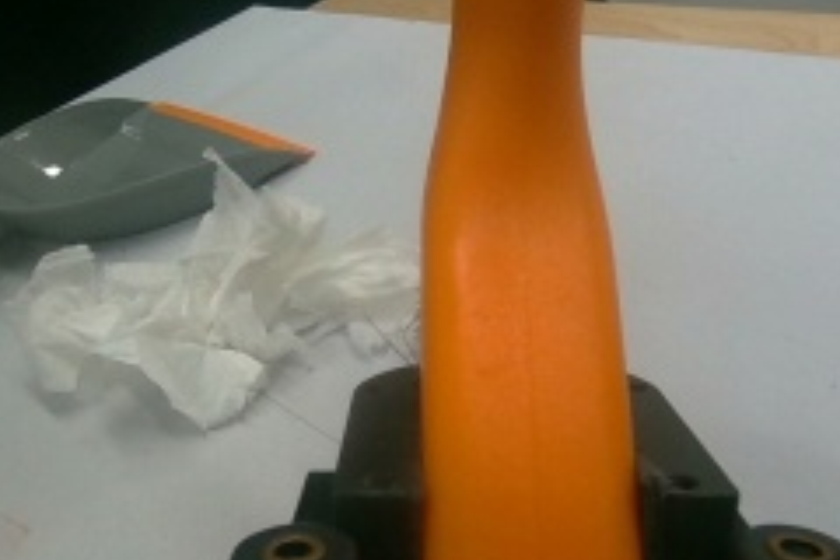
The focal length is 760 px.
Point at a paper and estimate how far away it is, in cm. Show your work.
Position in the image: (201, 313)
Endpoints: (40, 383), (327, 229)
Apparent span = √((327 − 40)² + (383 − 229)²) = 326 px
True span ≈ 12.5 cm
Depth = focal length × true span ÷ apparent span = 760 × 12.5 ÷ 326 = 29.1 cm
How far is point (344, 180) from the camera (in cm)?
38.3
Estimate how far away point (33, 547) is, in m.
0.247
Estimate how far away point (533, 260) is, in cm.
8.5
